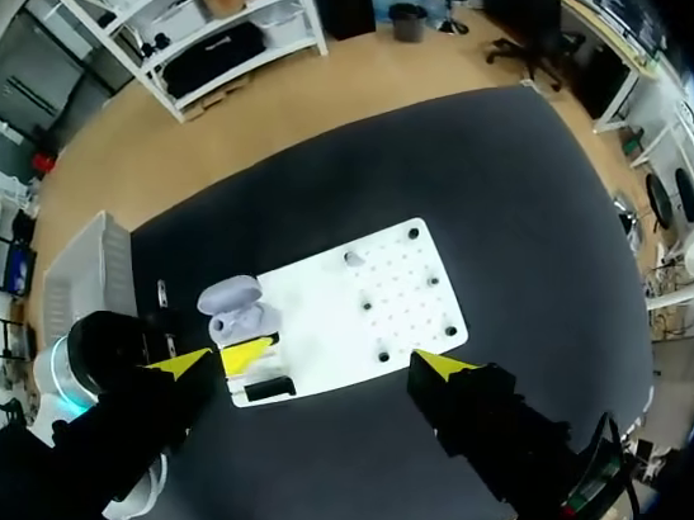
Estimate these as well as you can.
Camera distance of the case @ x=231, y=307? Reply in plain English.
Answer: Roughly 17.1 centimeters.
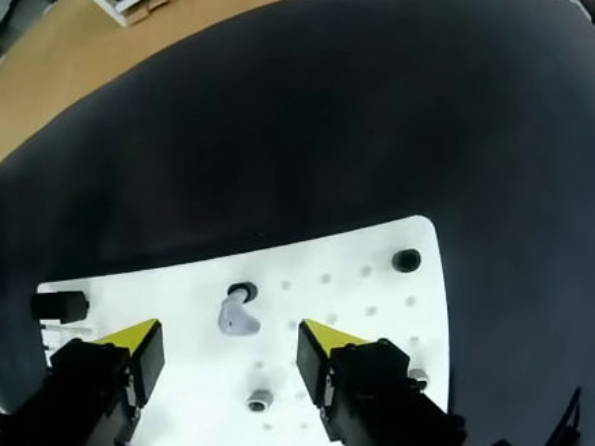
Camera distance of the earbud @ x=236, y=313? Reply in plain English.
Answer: Roughly 11.0 centimeters.
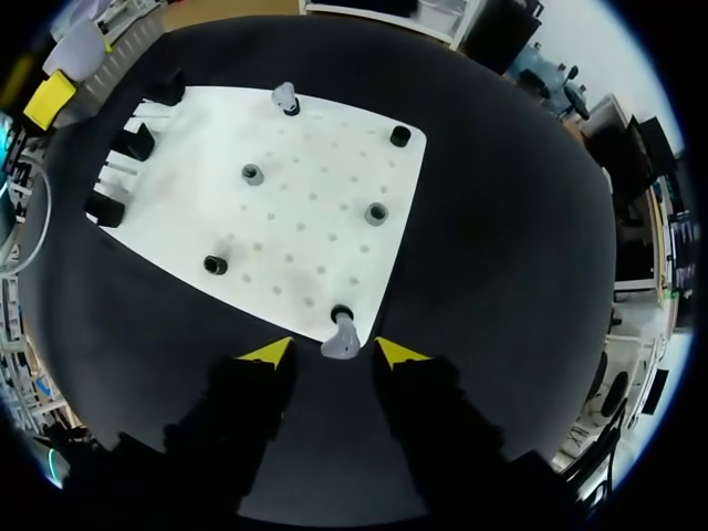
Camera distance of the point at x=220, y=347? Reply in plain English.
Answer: Roughly 13.3 centimeters.
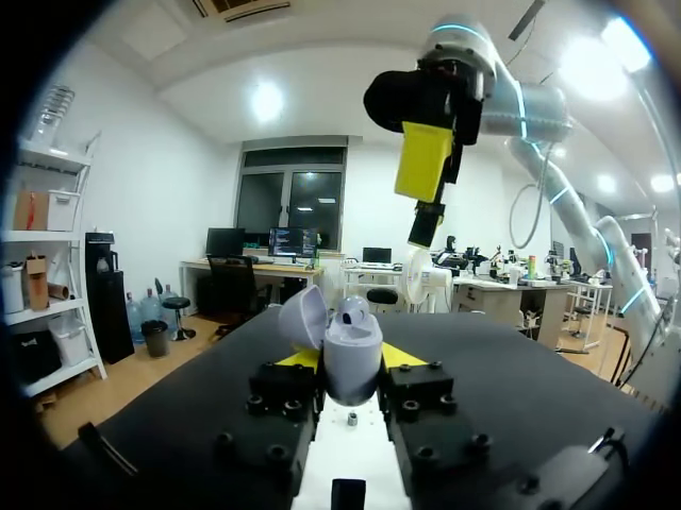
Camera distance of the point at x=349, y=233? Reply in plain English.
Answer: Roughly 282.8 centimeters.
